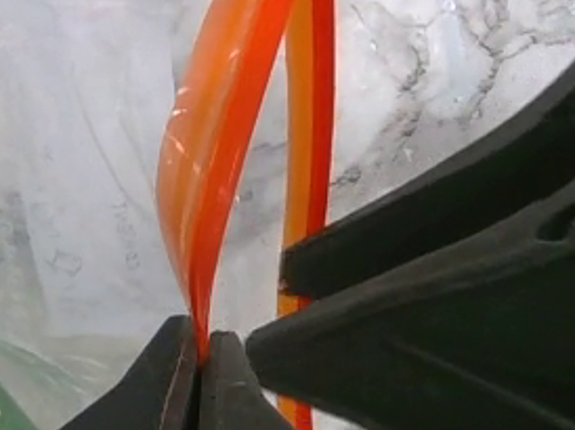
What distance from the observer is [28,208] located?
0.295 m

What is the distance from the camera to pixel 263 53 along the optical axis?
0.127m

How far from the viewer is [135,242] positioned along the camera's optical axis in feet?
1.012

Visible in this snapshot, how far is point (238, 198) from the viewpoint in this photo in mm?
322

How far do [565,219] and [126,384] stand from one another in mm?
84

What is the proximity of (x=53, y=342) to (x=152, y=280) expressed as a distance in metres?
0.044

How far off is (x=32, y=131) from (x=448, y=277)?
0.617ft

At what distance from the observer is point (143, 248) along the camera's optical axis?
12.19 inches

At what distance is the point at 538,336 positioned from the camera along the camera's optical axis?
0.158m

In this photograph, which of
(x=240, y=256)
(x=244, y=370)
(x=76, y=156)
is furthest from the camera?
(x=240, y=256)

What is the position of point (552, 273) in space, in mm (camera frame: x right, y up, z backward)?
(48, -11, -151)

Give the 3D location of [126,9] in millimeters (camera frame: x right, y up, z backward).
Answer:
(-60, 76, -304)

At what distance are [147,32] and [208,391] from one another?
22.3 centimetres

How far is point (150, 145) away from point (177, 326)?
180 millimetres

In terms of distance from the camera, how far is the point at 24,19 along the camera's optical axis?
29.2 cm

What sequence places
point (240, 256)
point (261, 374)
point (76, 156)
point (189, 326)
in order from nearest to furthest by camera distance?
point (189, 326) → point (261, 374) → point (76, 156) → point (240, 256)

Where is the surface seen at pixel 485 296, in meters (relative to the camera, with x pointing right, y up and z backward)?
(0.037, -0.016, -0.158)

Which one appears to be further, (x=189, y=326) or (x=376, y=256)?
(x=376, y=256)

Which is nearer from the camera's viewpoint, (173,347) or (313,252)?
(173,347)

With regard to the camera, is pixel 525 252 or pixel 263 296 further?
pixel 263 296

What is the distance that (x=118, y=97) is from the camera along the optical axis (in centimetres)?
30.4

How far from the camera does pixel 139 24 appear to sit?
12.05 inches

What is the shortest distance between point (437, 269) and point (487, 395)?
30 millimetres
